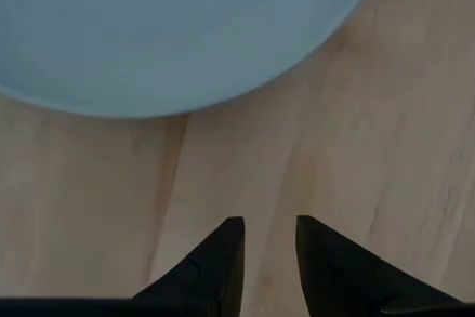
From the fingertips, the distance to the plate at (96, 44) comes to 3.9 in.
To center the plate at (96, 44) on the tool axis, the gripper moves 2.6 in left and 2.2 in up.
